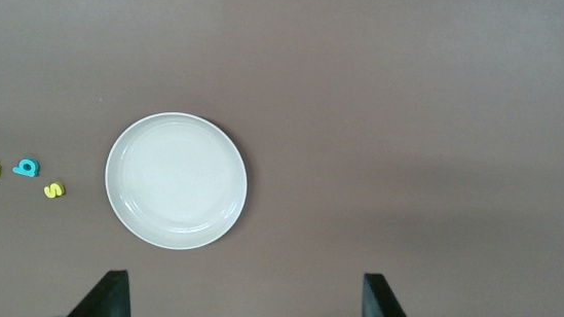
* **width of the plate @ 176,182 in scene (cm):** 20
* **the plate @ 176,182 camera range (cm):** 58
